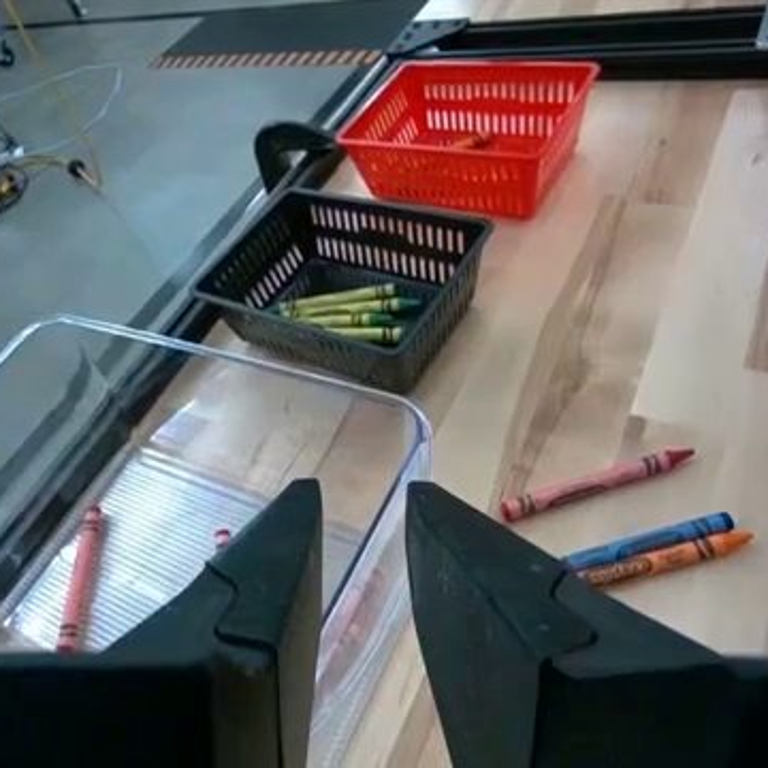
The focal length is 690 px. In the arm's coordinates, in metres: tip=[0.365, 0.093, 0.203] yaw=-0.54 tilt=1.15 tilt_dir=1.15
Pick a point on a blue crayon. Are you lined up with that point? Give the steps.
Blue crayon: pixel (673, 534)
Where the gripper would land if lowered vertically: below the picture
Error right in the picture ≈ 0.101 m
Error up in the picture ≈ 0.101 m
Picture right, in the arm's axes = (cos(yaw), sin(yaw)) = (cos(-0.54), sin(-0.54)) = (0.858, -0.514)
Picture up, in the arm's axes = (-sin(yaw), cos(yaw)) = (0.514, 0.858)
Move = error right × picture right + error up × picture up = 0.101 × (0.858, -0.514) + 0.101 × (0.514, 0.858) = (0.139, 0.035) m
Target = tip + move = (0.365, 0.093) + (0.139, 0.035) = (0.504, 0.128) m
Distance to move = √(0.139² + 0.035²) = 0.143 m
Lined up (within 0.02 m)? 0.143 ≥ 0.02, so no
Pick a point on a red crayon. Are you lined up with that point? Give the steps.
Red crayon: pixel (660, 461)
Where the gripper would land if lowered vertically: below the picture
Error right in the picture ≈ 0.108 m
Error up in the picture ≈ 0.138 m
Picture right, in the arm's axes = (cos(yaw), sin(yaw)) = (cos(-0.54), sin(-0.54)) = (0.858, -0.514)
Picture up, in the arm's axes = (-sin(yaw), cos(yaw)) = (0.514, 0.858)
Move = error right × picture right + error up × picture up = 0.108 × (0.858, -0.514) + 0.138 × (0.514, 0.858) = (0.164, 0.063) m
Target = tip + move = (0.365, 0.093) + (0.164, 0.063) = (0.529, 0.156) m
Distance to move = √(0.164² + 0.063²) = 0.176 m
Lined up (within 0.02 m)? 0.176 ≥ 0.02, so no
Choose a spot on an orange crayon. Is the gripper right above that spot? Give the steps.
Orange crayon: pixel (715, 545)
Where the gripper would land if lowered vertically: below the picture
Error right in the picture ≈ 0.115 m
Error up in the picture ≈ 0.094 m
Picture right, in the arm's axes = (cos(yaw), sin(yaw)) = (cos(-0.54), sin(-0.54)) = (0.858, -0.514)
Picture up, in the arm's axes = (-sin(yaw), cos(yaw)) = (0.514, 0.858)
Move = error right × picture right + error up × picture up = 0.115 × (0.858, -0.514) + 0.094 × (0.514, 0.858) = (0.147, 0.022) m
Target = tip + move = (0.365, 0.093) + (0.147, 0.022) = (0.512, 0.115) m
Distance to move = √(0.147² + 0.022²) = 0.149 m
Lined up (within 0.02 m)? 0.149 ≥ 0.02, so no
